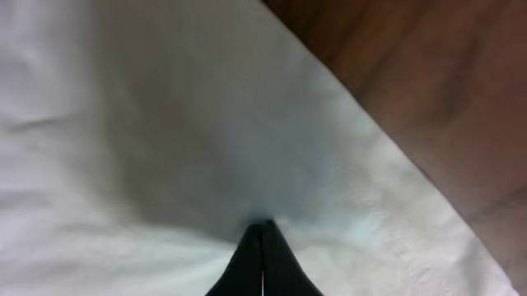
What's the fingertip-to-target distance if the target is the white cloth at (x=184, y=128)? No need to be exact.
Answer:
2 inches.
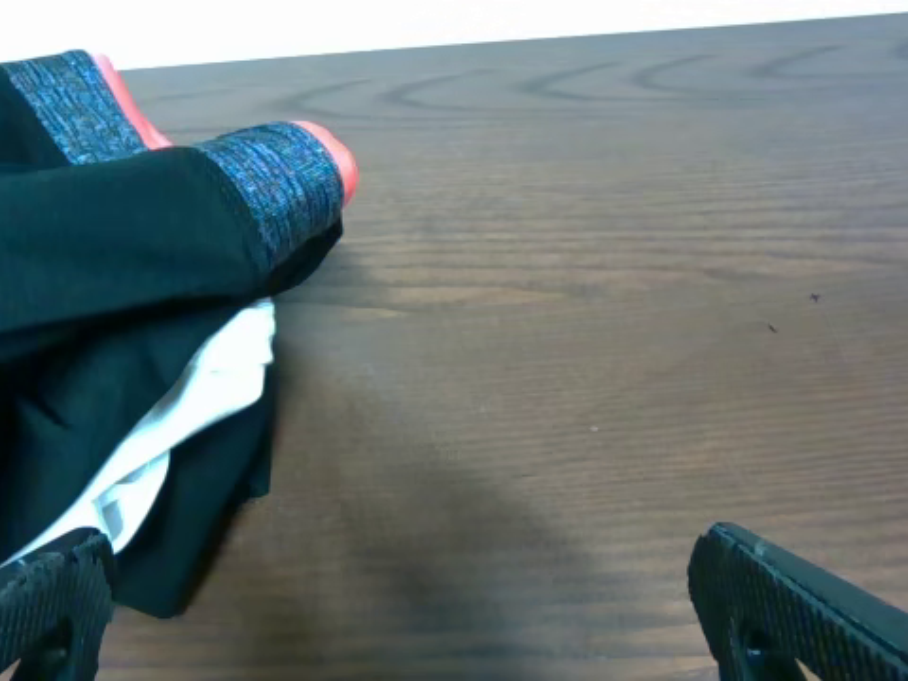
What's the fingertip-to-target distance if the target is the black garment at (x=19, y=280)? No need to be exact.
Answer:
5 inches.
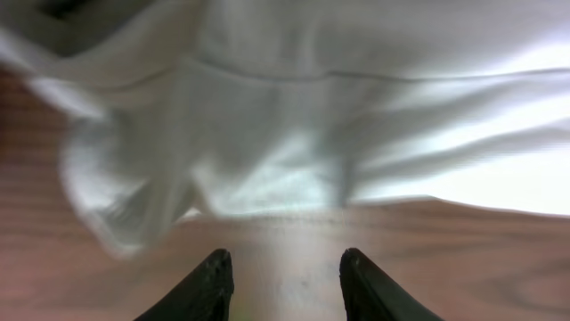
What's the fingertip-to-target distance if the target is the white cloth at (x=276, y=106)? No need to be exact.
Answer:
2 inches.
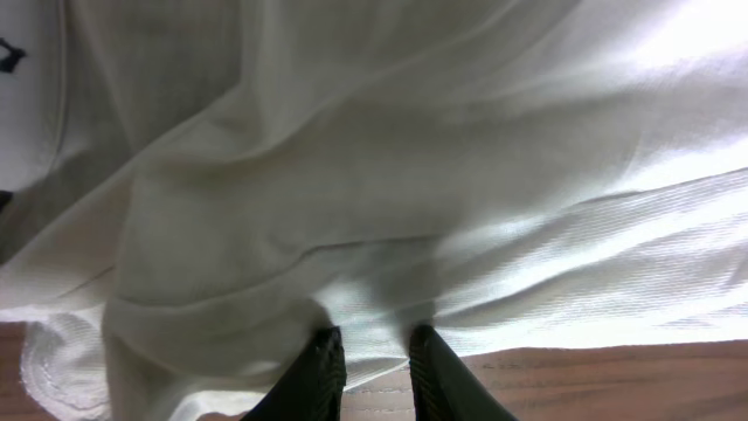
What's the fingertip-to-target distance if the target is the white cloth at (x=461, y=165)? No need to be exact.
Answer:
2 inches.
